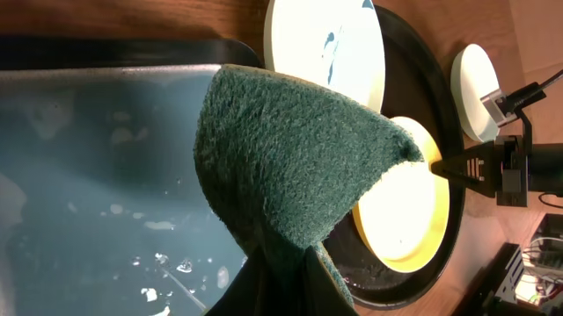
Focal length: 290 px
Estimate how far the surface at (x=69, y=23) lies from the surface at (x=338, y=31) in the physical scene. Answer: 24.0 cm
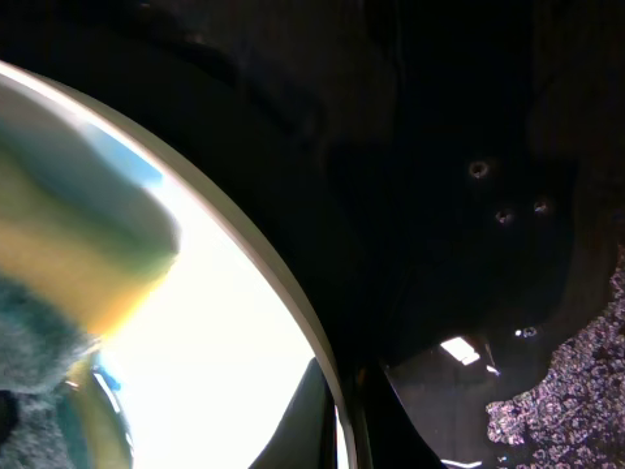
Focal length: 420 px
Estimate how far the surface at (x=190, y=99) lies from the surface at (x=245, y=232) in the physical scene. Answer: 3.0 cm
